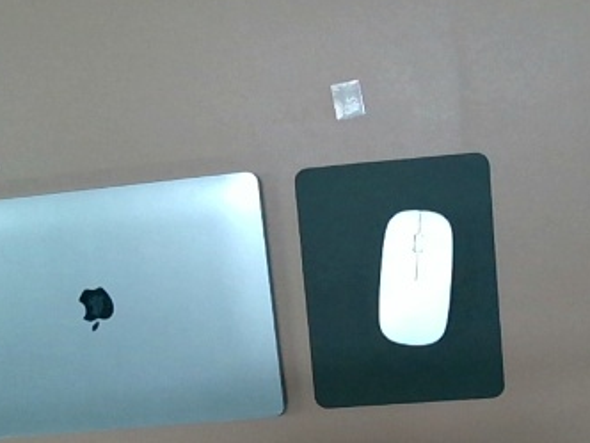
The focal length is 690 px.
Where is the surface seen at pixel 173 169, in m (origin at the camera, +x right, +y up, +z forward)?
(-0.103, 0.043, 0.602)

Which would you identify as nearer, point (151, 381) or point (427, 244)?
point (427, 244)

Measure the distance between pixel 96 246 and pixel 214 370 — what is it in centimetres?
14.7

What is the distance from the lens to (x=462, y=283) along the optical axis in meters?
0.564

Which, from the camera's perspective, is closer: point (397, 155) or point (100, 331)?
point (397, 155)

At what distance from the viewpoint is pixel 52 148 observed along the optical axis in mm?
619

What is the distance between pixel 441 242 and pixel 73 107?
334 millimetres

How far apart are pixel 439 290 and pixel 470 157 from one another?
0.370 feet

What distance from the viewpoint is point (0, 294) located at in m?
0.625

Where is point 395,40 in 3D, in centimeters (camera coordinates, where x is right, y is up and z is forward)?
(8.3, 14.7, 56.7)

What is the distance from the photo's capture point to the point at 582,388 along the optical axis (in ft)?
1.812

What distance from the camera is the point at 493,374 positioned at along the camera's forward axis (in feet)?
1.850

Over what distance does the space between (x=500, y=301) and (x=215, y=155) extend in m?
0.269

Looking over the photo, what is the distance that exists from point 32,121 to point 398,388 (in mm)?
391

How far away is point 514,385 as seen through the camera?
562mm

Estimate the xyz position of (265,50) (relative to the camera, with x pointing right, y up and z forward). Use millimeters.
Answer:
(-23, 140, 585)

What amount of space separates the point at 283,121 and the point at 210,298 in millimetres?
161

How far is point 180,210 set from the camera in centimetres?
59.4

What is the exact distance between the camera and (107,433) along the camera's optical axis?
0.621m

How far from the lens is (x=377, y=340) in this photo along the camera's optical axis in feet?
1.897

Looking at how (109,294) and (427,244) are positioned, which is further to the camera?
(109,294)
